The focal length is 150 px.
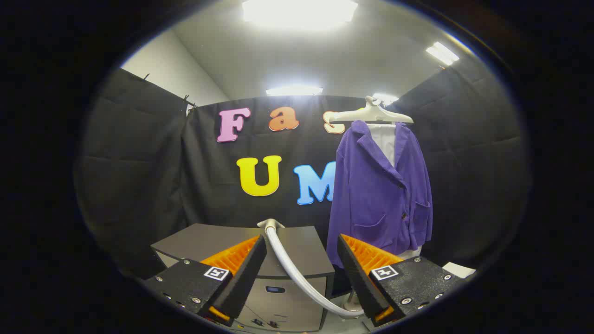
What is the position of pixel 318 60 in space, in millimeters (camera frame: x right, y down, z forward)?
(240, -1806, 1535)

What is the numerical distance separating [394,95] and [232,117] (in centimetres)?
292.1

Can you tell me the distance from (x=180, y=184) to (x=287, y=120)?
0.97 m

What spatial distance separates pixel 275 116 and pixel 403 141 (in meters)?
0.91

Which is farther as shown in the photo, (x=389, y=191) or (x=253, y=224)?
(x=253, y=224)

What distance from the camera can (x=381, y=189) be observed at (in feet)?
1.47

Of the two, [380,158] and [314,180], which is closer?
[380,158]

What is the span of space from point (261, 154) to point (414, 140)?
2.995 feet

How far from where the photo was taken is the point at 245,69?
1.58 metres

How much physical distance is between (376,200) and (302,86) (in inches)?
103.81

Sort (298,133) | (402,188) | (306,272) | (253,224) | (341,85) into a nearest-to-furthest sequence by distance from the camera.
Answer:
1. (306,272)
2. (402,188)
3. (253,224)
4. (298,133)
5. (341,85)

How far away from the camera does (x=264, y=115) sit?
3.481 feet

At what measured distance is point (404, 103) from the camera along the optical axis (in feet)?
2.90

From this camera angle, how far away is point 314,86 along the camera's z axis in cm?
229.0

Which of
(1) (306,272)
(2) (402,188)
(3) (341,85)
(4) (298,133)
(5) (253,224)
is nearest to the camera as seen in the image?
(1) (306,272)

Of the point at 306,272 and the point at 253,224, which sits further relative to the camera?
the point at 253,224

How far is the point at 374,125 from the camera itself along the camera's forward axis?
49.0 centimetres

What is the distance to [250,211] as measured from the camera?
0.94m

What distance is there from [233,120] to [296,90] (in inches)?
75.23

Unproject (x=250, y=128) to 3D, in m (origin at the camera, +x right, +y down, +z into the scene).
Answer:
(-0.367, -0.374, 1.032)

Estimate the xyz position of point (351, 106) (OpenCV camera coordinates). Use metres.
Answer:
(0.445, -0.672, 1.167)

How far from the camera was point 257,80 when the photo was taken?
193.3cm

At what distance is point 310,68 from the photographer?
1767mm
